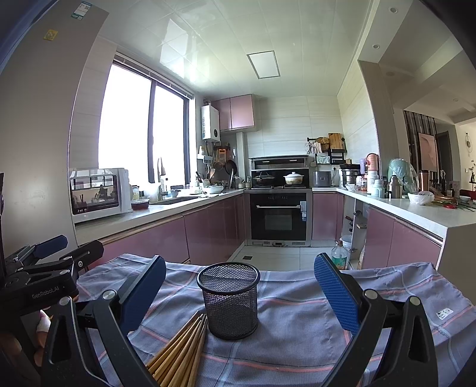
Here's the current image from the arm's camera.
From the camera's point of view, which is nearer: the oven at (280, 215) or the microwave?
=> the microwave
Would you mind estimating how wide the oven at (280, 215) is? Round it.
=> ~0.88 m
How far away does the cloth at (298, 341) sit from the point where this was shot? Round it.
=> ~0.20 m
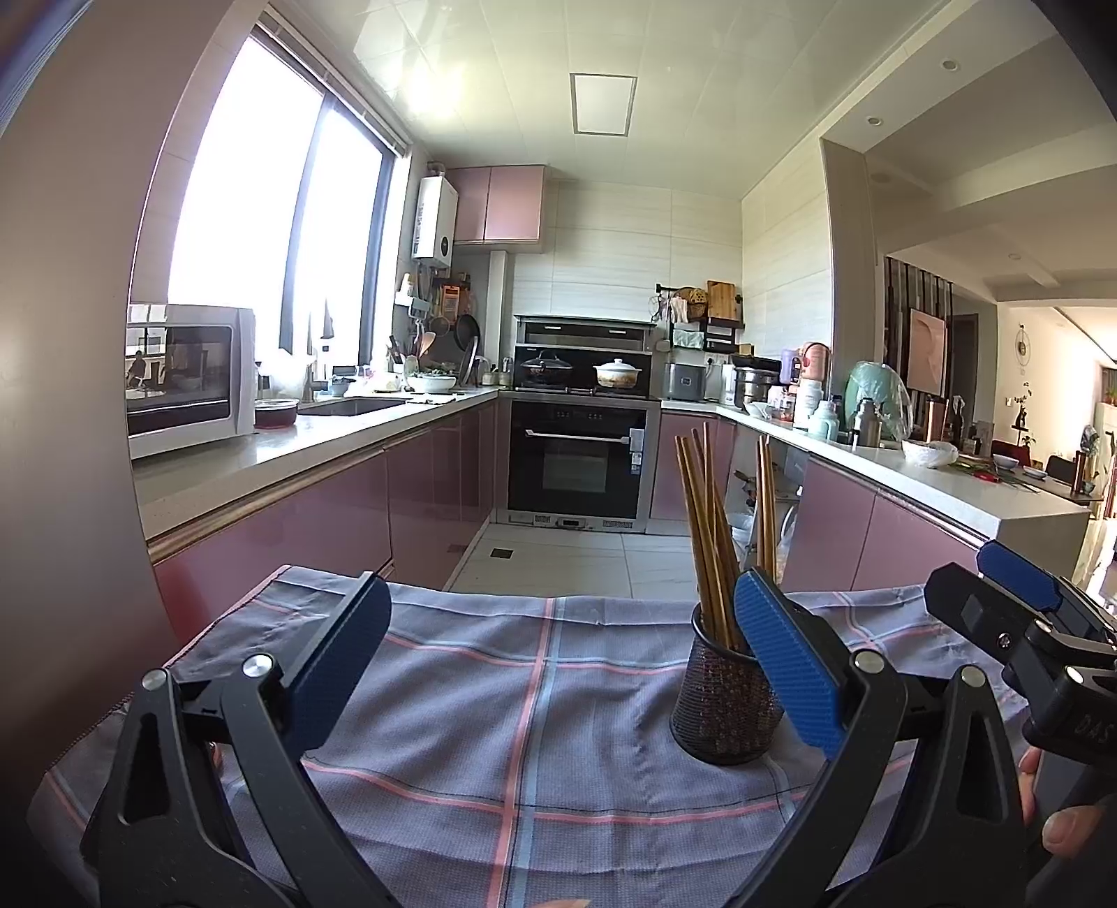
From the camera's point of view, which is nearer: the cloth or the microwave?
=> the cloth
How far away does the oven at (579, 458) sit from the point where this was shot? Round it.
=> ~2.40 m
